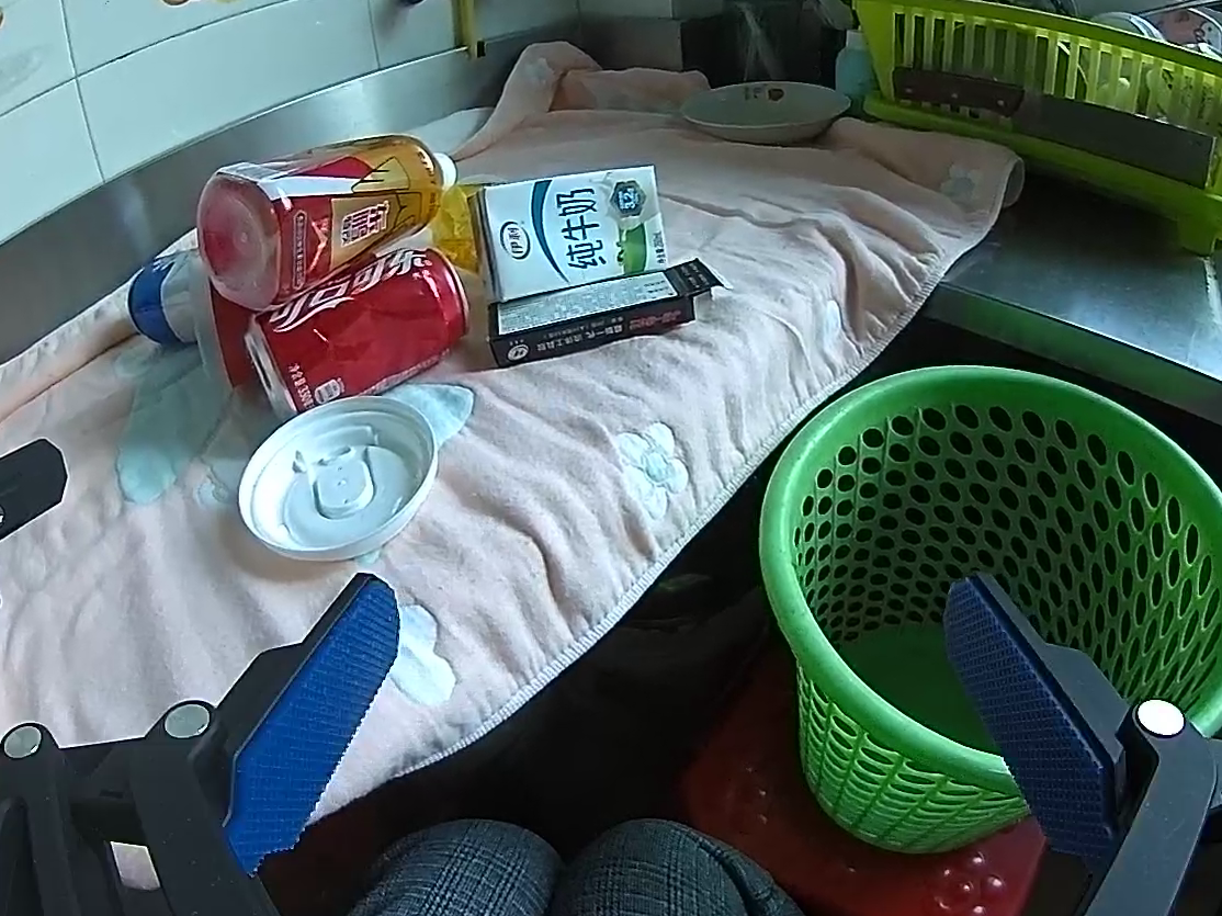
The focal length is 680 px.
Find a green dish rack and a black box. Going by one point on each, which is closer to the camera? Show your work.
Green dish rack: at (1051, 157), depth ≈ 49.4 cm
Black box: at (601, 312), depth ≈ 35.1 cm
Depths: 35.1 < 49.4
Closer: black box
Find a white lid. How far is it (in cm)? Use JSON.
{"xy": [338, 476], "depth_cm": 27.7}
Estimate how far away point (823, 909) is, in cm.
33.8
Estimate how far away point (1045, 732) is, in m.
0.070
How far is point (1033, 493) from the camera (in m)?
0.395
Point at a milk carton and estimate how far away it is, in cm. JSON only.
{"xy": [574, 235], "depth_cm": 37.0}
